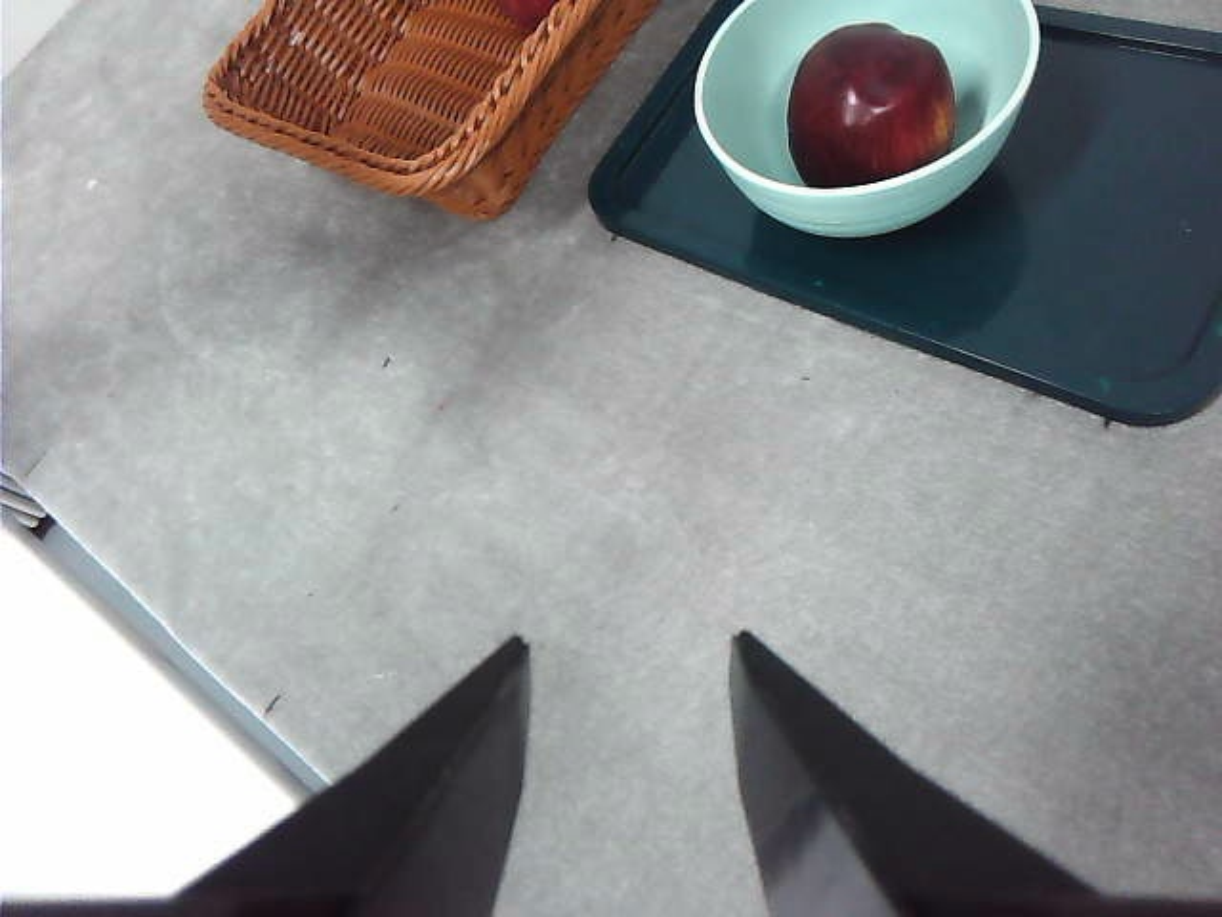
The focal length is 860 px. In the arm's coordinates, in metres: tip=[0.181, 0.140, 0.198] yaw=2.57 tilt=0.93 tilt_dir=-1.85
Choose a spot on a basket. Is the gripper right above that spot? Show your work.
Basket: at (411, 98)
Spot straight below the gripper: (831, 814)
Error right in the image ≈ -0.180 m
Error up in the image ≈ 0.361 m
Image right, in the arm's axes = (cos(yaw), sin(yaw)) = (cos(2.57), sin(2.57)) = (-0.841, 0.541)
Image up, in the arm's axes = (-sin(yaw), cos(yaw)) = (-0.541, -0.841)
Move = error right × image right + error up × image up = -0.180 × (-0.841, 0.541) + 0.361 × (-0.541, -0.841) = (-0.044, -0.401) m
New position = tip + move = (0.181, 0.140) + (-0.044, -0.401) = (0.137, -0.261) m
Length of the move = √((-0.044)² + (-0.401)²) = 0.403 m
Lined up (within 0.02 m)? 0.403 ≥ 0.02, so no
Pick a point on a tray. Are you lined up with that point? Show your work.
Tray: at (1072, 251)
Spot straight below the gripper: (831, 814)
Error right in the image ≈ 0.108 m
Error up in the image ≈ 0.186 m
Image right, in the arm's axes = (cos(yaw), sin(yaw)) = (cos(2.57), sin(2.57)) = (-0.841, 0.541)
Image up, in the arm's axes = (-sin(yaw), cos(yaw)) = (-0.541, -0.841)
Move = error right × image right + error up × image up = 0.108 × (-0.841, 0.541) + 0.186 × (-0.541, -0.841) = (-0.191, -0.098) m
New position = tip + move = (0.181, 0.140) + (-0.191, -0.098) = (-0.010, 0.042) m
Length of the move = √((-0.191)² + (-0.098)²) = 0.215 m
Lined up (within 0.02 m)? 0.215 ≥ 0.02, so no
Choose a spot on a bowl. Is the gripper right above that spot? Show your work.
Bowl: at (762, 146)
Spot straight below the gripper: (831, 814)
Error right in the image ≈ 0.006 m (measured parallel to the ground, though from here the point appears left of the landing spot)
Error up in the image ≈ 0.252 m
Image right, in the arm's axes = (cos(yaw), sin(yaw)) = (cos(2.57), sin(2.57)) = (-0.841, 0.541)
Image up, in the arm's axes = (-sin(yaw), cos(yaw)) = (-0.541, -0.841)
Move = error right × image right + error up × image up = 0.006 × (-0.841, 0.541) + 0.252 × (-0.541, -0.841) = (-0.141, -0.209) m
New position = tip + move = (0.181, 0.140) + (-0.141, -0.209) = (0.040, -0.069) m
Length of the move = √((-0.141)² + (-0.209)²) = 0.252 m
Lined up (within 0.02 m)? 0.252 ≥ 0.02, so no
